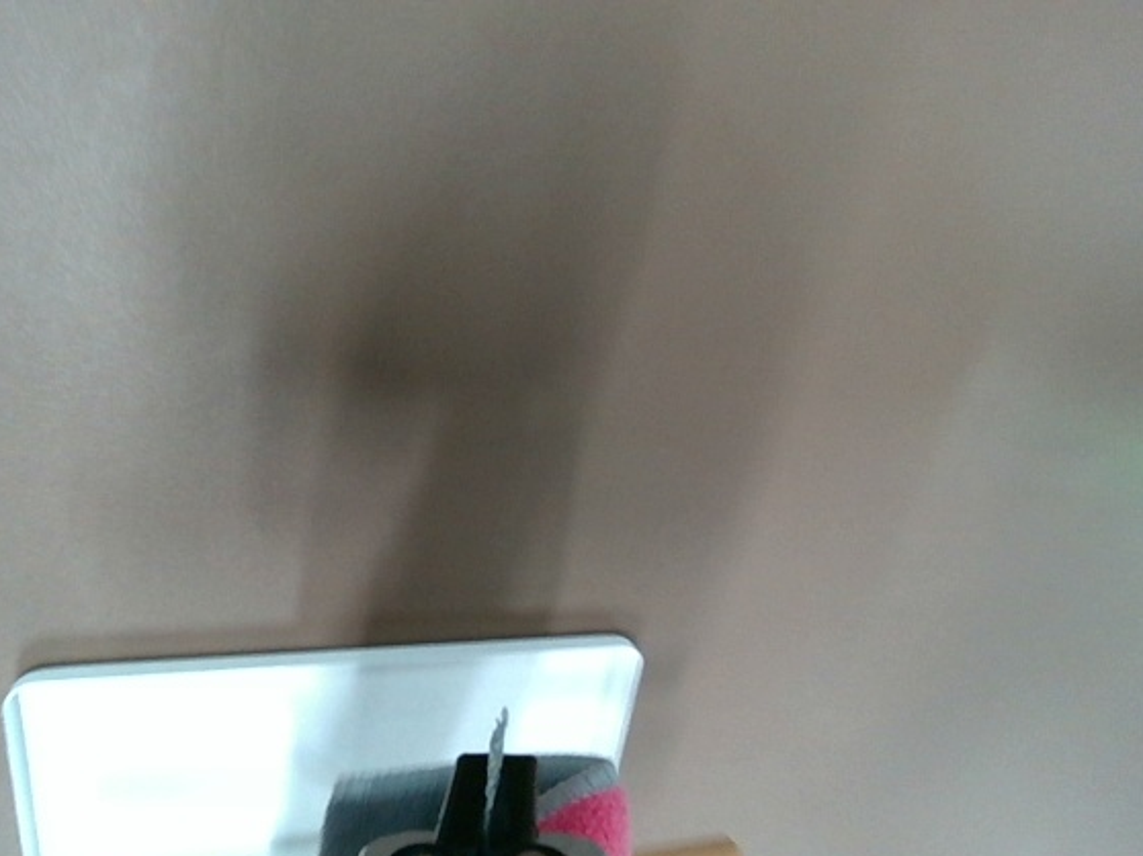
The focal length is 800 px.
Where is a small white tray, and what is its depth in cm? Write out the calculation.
Position in the image: (162, 773)
Opposite edges: (16, 792), (632, 704)
Apparent span = sqrt((632 - 16)^2 + (792 - 704)^2) = 622 px
Physical span ≈ 24.5 cm
Distance = focal length * physical span / apparent span = 800 * 24.5 / 622 = 31.5 cm
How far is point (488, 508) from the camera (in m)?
0.301
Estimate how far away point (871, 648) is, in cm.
40.9
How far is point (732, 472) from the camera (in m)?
0.331
